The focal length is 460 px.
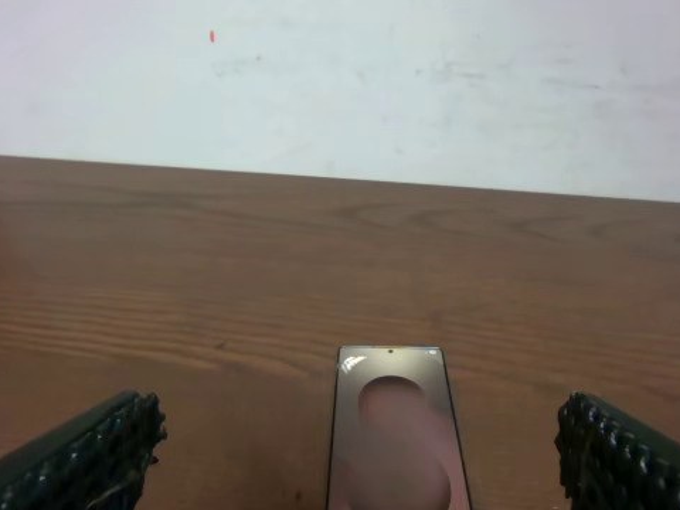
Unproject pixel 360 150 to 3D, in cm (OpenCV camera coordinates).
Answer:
(2.7, -13.6, 60.1)

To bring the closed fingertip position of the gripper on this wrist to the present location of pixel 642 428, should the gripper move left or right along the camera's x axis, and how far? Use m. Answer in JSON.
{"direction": "right", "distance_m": 0.047}

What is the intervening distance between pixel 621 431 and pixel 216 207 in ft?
1.634

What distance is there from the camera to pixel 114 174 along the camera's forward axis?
1.961 feet

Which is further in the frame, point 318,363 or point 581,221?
point 581,221

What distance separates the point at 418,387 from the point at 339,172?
372 millimetres

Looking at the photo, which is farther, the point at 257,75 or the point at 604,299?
the point at 257,75

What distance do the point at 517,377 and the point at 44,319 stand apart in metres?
0.356

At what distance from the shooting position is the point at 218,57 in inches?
21.90

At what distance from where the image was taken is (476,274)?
422 mm

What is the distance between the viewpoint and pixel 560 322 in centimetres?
36.9

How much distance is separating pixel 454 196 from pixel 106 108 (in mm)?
458

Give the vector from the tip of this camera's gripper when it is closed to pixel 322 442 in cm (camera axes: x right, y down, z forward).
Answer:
(-1.4, 7.8, 18.0)

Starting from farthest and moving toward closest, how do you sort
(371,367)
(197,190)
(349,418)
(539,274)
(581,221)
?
1. (197,190)
2. (581,221)
3. (539,274)
4. (371,367)
5. (349,418)

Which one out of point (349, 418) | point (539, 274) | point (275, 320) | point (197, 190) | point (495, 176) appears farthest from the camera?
point (495, 176)

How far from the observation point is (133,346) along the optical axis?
13.35 inches

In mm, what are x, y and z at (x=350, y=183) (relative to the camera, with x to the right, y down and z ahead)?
(14, -91, 591)

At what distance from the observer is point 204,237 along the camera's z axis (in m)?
0.473

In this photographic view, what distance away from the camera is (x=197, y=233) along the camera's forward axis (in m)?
0.478

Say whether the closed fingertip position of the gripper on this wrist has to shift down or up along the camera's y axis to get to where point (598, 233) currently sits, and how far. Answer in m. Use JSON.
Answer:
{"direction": "up", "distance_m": 0.058}

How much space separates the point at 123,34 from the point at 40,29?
100 mm

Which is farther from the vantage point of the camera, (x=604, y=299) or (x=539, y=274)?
(x=539, y=274)

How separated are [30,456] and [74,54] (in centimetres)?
63.7

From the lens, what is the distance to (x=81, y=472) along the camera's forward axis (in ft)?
0.244

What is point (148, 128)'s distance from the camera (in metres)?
0.613

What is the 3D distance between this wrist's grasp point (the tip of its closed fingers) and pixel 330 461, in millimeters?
189

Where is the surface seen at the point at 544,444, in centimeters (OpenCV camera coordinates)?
(12.6, 11.6, 27.5)
